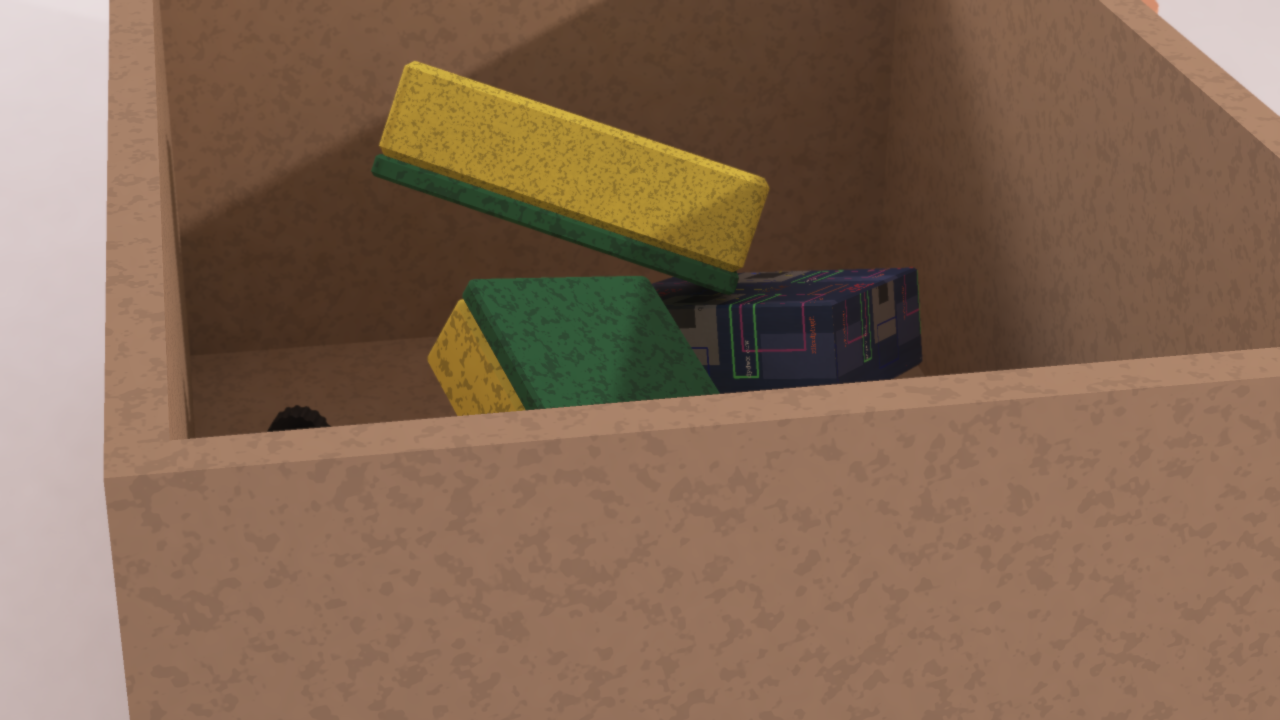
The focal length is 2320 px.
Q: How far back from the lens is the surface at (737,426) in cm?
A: 39.7 cm
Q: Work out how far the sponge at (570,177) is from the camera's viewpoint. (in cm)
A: 60.6 cm
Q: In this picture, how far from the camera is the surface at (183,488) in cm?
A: 38.1 cm
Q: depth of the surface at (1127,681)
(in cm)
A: 43.9 cm
